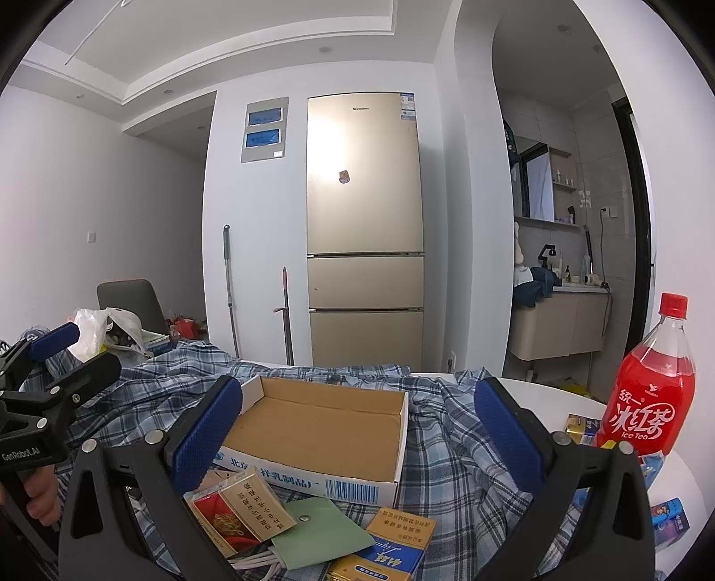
Q1. Estimate how far from the lens pixel x=487, y=292 is. [metres]
A1. about 1.26 m

Q2. Estimate how far from the lens pixel x=540, y=115 is. [metres]
A2. about 1.43 m

Q3. Estimate how far from the lens pixel x=287, y=239 is. [metres]
A3. about 1.71 m

Q4. Estimate how far from the lens pixel x=227, y=108 is. [metres]
A4. about 1.58 m

Q5. Estimate how far from the lens pixel x=523, y=473 is. [metres]
A5. about 0.06 m

Q6. Estimate how far from the lens pixel x=317, y=489 is. [metres]
A6. about 0.22 m

